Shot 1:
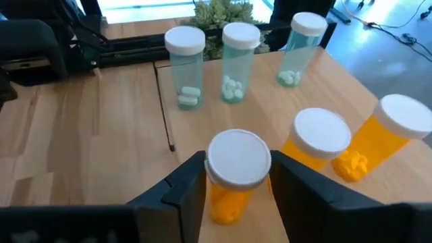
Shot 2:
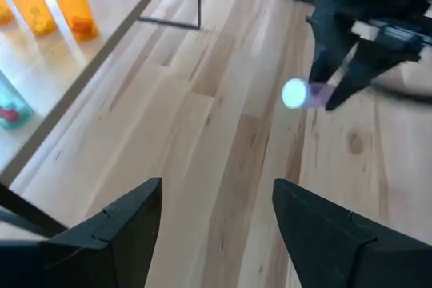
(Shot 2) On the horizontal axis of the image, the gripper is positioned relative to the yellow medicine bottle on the right.
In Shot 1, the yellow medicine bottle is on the right.
